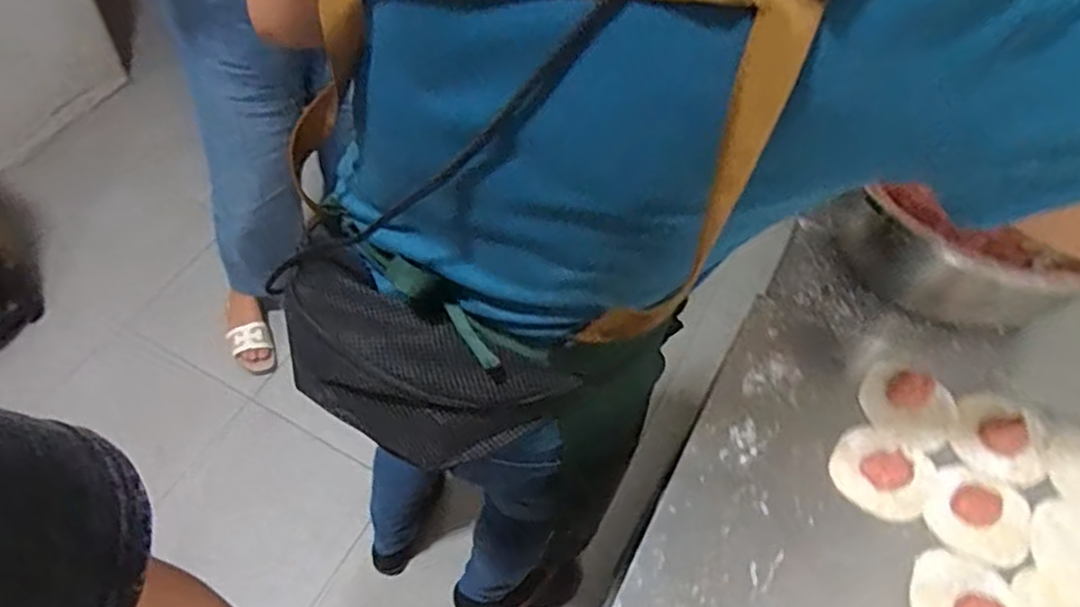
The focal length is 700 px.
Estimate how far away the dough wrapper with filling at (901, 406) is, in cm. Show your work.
Edges: (861, 381), (953, 425)
Real span ≈ 9.3 cm
Apparent span = √((953 - 861)² + (425 - 381)²) = 102 px
Distance = focal length × real span / apparent span = 700 × 9.3 / 102 = 63.8 cm
